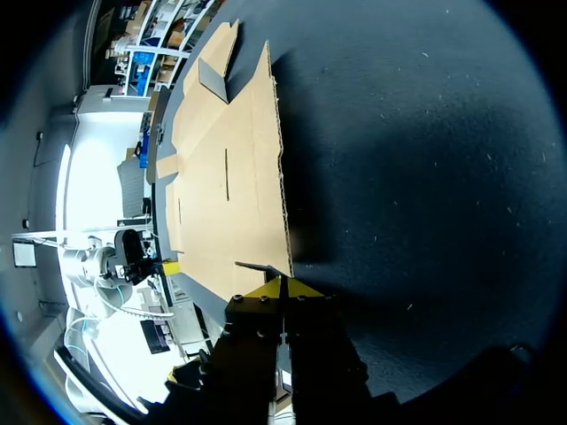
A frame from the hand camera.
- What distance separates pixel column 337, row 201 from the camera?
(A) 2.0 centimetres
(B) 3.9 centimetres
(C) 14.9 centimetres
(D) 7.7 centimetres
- (D)
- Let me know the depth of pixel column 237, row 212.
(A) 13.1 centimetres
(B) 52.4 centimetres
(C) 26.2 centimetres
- (A)
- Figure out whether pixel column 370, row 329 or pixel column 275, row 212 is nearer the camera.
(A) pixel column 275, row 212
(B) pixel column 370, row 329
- (B)
